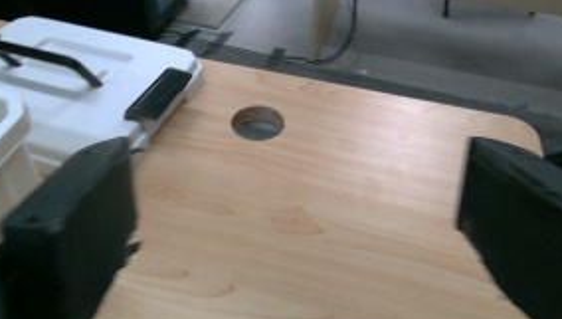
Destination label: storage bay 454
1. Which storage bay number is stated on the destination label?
The destination label states storage bay 454.
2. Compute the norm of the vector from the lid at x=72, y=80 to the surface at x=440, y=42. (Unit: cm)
roughly 160.5 cm
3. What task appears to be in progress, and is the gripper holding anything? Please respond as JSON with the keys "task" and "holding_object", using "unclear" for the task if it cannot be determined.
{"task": "unclear", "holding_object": false}
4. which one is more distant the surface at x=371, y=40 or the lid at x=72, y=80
the surface at x=371, y=40
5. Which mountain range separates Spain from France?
The Pyrenees separate Spain from France.
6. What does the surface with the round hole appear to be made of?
Wood or wood-effect laminate
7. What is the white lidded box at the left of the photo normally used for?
It is normally used for storing and carrying items.
